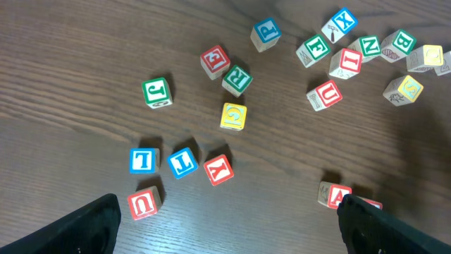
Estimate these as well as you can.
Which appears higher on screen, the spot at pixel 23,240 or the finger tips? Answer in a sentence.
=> In the image, the finger tips appear higher than the spot at pixel 23,240.
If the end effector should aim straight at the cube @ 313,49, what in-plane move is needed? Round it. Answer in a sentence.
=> The offset is 12 centimetres right and 3 centimetres up.
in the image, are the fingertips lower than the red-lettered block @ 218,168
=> Yes.
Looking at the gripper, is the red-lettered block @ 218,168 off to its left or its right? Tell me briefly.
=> Left!
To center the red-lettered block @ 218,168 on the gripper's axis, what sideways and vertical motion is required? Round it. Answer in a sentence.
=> To line the gripper up with the red-lettered block @ 218,168 in its own frame, it should move 1 centimetre left and 10 centimetres down.
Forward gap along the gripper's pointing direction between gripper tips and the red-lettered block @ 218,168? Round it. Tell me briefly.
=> 16 centimetres ahead.
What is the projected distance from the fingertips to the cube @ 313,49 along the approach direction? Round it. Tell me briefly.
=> About 25 centimetres, forward only.
